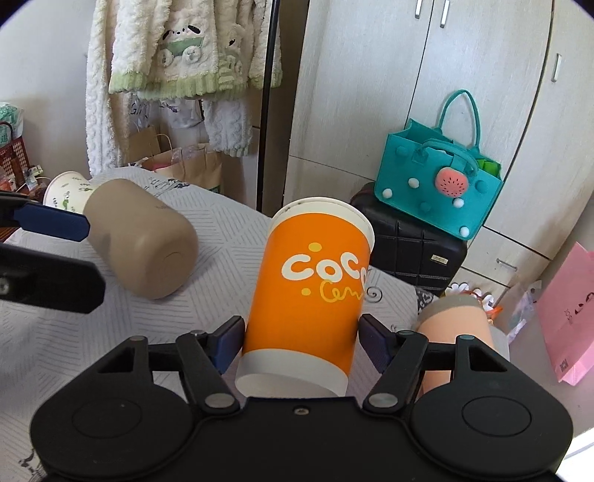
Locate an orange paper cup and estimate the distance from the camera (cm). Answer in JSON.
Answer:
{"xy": [312, 289], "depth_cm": 13.6}

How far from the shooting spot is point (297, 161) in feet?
2.965

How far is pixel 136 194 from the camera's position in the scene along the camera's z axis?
19.9cm

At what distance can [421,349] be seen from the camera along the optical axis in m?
0.082

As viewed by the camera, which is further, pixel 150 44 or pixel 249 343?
pixel 150 44

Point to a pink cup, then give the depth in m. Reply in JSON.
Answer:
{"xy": [457, 326], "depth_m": 0.169}

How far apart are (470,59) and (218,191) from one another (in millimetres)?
1015

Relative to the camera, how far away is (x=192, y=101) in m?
0.990

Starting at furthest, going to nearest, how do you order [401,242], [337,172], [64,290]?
[337,172]
[401,242]
[64,290]

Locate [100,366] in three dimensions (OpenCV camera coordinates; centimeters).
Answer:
(-6.1, 3.3, 6.4)

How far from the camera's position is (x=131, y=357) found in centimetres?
7.6

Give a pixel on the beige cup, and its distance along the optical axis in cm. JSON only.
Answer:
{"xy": [145, 237], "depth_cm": 17.7}

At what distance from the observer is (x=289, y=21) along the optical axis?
66.2cm

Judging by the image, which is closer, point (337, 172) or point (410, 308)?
point (410, 308)

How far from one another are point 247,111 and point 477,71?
762mm

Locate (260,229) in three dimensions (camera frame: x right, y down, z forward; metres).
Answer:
(-0.042, -0.031, 0.295)

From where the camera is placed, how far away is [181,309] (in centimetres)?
21.1

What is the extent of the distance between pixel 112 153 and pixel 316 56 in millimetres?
707

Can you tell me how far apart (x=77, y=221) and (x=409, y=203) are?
67.0 cm

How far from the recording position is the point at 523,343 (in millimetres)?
669
